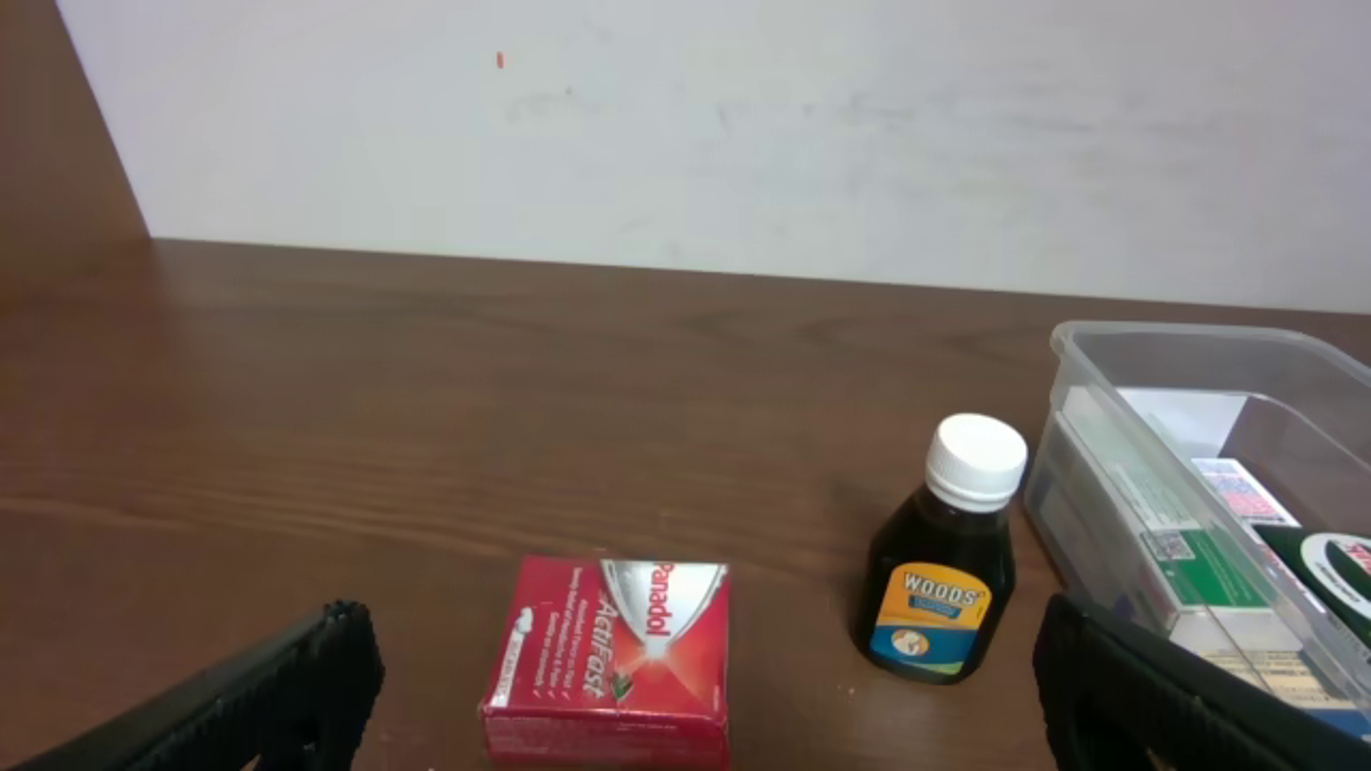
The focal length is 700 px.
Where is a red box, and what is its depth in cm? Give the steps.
Location: (611, 660)
Opposite edges: (500, 657), (725, 667)
Size in the image = √((725 − 500)² + (667 − 657)²) = 225 px
Physical size ≈ 8.0 cm
Depth = focal length × physical size ÷ size in the image = 700 × 8.0 ÷ 225 = 24.9 cm
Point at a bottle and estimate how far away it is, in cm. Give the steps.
Location: (945, 553)
Opposite edges: (879, 533), (1013, 560)
Size in the image = √((1013 − 879)² + (560 − 533)²) = 137 px
Physical size ≈ 4.8 cm
Depth = focal length × physical size ÷ size in the image = 700 × 4.8 ÷ 137 = 24.5 cm
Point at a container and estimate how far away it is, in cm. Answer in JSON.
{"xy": [1200, 337], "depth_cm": 33.5}
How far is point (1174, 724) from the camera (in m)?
0.061
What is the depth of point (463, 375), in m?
0.465
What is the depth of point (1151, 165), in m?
0.546
